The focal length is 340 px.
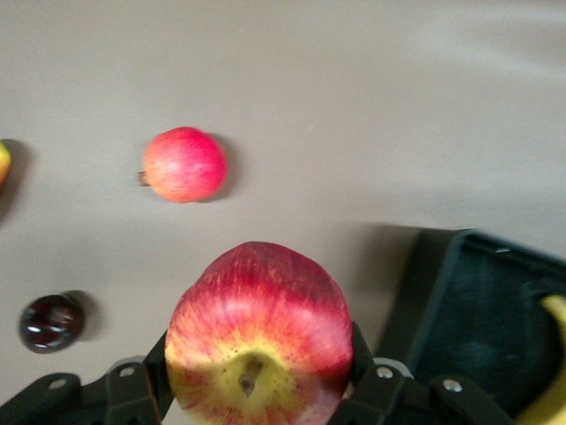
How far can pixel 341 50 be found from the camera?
367 mm

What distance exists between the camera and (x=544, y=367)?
0.39 meters

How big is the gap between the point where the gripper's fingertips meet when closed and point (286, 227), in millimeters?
225

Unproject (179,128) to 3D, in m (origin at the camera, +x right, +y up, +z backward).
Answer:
(-0.100, 0.083, -0.323)

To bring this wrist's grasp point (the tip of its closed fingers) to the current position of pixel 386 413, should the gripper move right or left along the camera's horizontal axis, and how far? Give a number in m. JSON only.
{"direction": "right", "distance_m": 0.036}

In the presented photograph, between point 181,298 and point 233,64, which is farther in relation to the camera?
point 233,64

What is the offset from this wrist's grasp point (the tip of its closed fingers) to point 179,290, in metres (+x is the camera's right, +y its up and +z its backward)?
(-0.112, -0.023, -0.227)

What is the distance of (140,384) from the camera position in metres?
0.10

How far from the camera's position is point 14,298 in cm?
39.5

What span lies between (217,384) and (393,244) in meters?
0.31

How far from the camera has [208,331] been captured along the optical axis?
10.7cm

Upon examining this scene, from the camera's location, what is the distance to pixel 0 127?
0.38m

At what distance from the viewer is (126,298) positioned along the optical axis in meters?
0.39

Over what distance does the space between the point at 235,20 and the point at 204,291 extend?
347mm

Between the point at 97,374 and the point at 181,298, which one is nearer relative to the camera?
the point at 181,298

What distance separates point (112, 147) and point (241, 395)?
13.74 inches

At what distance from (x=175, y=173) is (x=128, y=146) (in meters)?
0.11

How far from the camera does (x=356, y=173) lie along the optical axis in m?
0.38

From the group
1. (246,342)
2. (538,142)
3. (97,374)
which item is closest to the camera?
(246,342)

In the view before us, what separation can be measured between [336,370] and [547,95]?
411 millimetres

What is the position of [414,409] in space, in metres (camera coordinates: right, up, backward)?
(0.039, -0.058, -0.102)

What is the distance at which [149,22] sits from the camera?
0.37 meters

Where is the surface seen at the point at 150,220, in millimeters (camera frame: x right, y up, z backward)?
(-152, -4, -384)

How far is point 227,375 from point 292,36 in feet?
1.17

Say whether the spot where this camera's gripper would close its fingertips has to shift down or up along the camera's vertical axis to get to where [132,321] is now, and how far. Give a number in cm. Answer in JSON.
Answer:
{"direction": "down", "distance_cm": 6.0}

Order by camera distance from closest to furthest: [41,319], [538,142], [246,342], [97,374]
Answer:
[246,342], [41,319], [538,142], [97,374]

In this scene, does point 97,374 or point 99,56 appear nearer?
point 99,56
